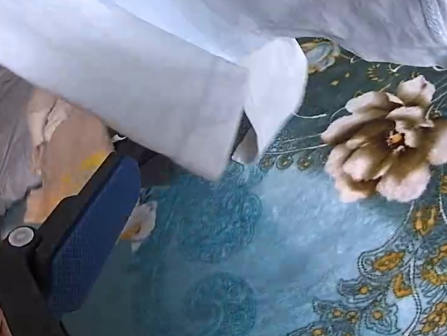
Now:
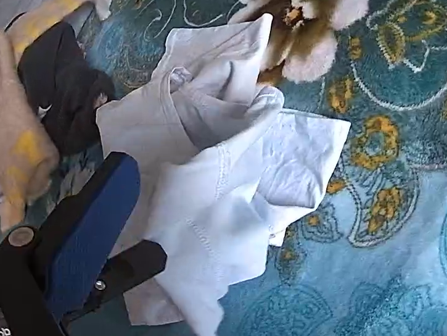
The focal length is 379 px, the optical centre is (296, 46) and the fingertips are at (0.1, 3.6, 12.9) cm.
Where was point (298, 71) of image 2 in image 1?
[392, 190]
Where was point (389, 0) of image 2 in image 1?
out of view
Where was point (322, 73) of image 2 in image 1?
[412, 197]
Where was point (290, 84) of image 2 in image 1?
[382, 199]
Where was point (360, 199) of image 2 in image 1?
[421, 306]
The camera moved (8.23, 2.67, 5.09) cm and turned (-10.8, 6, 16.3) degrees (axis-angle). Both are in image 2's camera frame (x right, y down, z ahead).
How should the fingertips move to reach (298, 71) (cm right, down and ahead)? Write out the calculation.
In image 1: (392, 190)
Lens distortion: too large to triangulate
Estimated depth ≈ 32.7 cm
Right of the camera = (x − centre x) × depth / focal length = (298 − 296) × 32.7 / 379 = 0.2 cm
Down from the camera = (y − centre y) × depth / focal length = (71 − 46) × 32.7 / 379 = 2.2 cm
Offset = (right, down, depth) − fingertips = (0.2, 2.2, 32.7) − (0.1, 3.6, 12.9) = (0.1, -1.4, 19.8) cm
Would closing now pinch that exact spot? no
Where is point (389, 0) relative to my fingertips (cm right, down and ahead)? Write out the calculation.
In image 1: out of view, so can't triangulate
Estimated depth ≈ 31.2 cm
Right of the camera ≈ 7.8 cm
Down from the camera ≈ -3.9 cm
Offset = (right, down, depth) − fingertips = (7.8, -3.9, 31.2) − (0.1, 3.6, 12.9) = (7.7, -7.5, 18.3) cm
Would closing now pinch that exact spot? no
